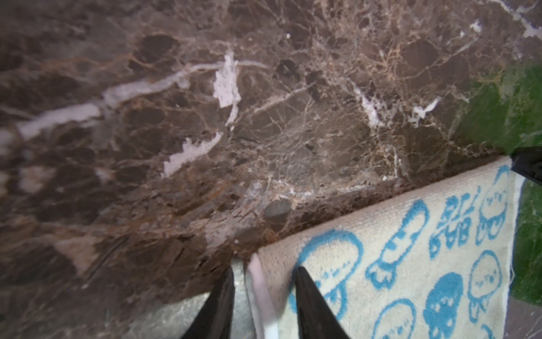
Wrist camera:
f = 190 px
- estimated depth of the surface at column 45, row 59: 6.4 cm
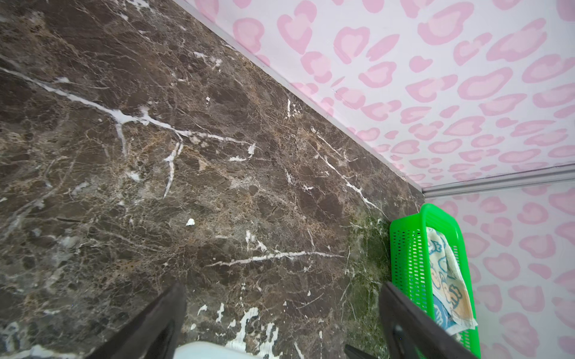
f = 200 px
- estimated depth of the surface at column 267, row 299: 30.4 cm
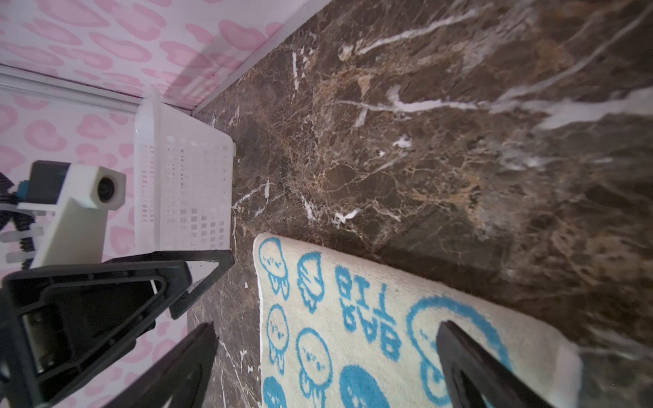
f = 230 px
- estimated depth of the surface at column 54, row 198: 16.3 cm
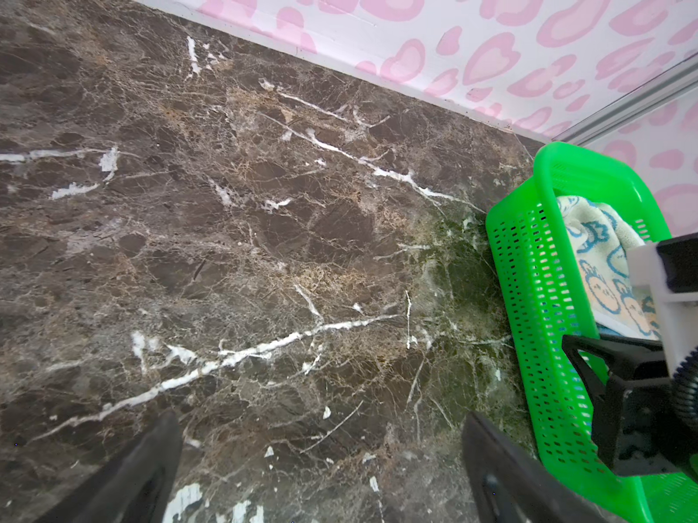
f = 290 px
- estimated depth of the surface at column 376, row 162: 34.5 cm
